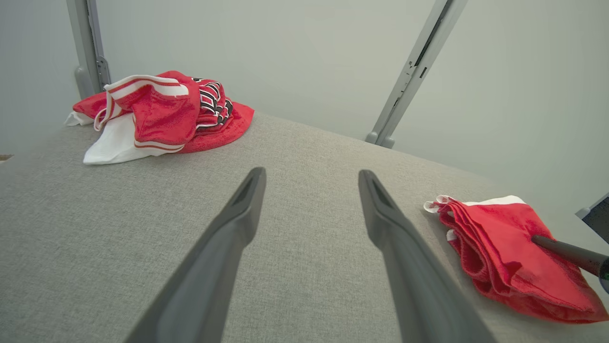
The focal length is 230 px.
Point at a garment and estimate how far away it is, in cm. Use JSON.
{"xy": [184, 119], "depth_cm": 26.2}
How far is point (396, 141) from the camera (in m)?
0.883
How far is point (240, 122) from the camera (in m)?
0.375
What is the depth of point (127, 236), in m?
0.207
